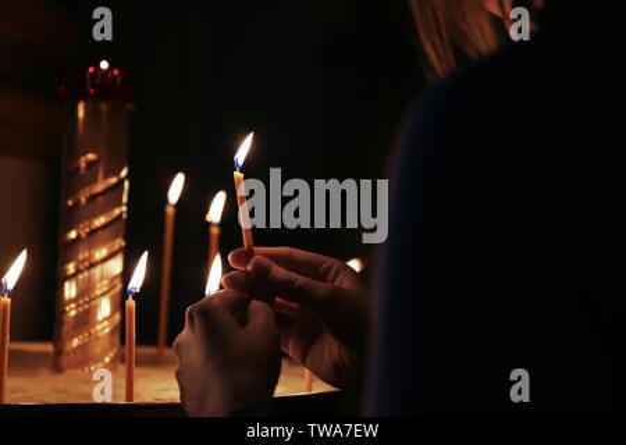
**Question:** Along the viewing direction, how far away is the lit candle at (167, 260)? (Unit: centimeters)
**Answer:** 107.3

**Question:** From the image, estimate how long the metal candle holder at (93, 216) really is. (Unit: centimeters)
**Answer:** 26.0

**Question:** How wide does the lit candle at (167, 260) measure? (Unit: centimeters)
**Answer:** 0.6

